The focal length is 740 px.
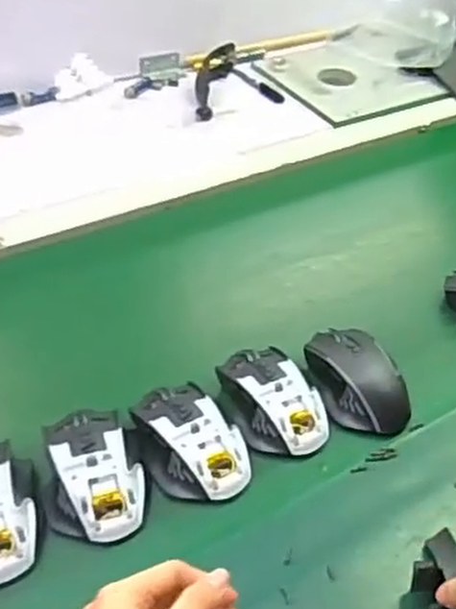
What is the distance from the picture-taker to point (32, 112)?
3.259 feet

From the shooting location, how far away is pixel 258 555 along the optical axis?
1.705 ft

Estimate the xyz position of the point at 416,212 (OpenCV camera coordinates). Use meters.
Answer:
(0.225, -0.108, 0.868)

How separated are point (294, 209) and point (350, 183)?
106 millimetres

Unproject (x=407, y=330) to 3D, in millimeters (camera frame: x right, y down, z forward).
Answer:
(173, 25, 692)

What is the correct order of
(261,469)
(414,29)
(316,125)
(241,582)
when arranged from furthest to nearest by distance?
1. (414,29)
2. (316,125)
3. (261,469)
4. (241,582)

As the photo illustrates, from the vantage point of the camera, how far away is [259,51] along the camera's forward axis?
1135mm

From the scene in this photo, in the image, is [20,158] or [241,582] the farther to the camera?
[20,158]

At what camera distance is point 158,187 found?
874 mm

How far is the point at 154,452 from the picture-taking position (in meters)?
0.581

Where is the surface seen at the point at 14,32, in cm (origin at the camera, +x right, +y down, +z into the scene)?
(-28.9, -37.5, 113.7)

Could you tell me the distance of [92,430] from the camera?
568 mm

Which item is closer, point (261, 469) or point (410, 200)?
point (261, 469)

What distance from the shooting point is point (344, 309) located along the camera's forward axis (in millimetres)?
701

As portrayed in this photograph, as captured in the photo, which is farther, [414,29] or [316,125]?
[414,29]

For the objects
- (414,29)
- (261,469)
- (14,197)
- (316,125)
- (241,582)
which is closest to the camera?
(241,582)

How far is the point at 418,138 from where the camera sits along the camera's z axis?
98.8cm

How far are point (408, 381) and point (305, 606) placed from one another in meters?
0.240

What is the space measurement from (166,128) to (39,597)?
0.631 meters

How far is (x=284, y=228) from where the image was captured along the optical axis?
0.790 m

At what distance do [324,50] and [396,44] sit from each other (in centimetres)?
13.4

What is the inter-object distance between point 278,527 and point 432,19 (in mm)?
892

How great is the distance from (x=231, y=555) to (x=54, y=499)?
138 millimetres
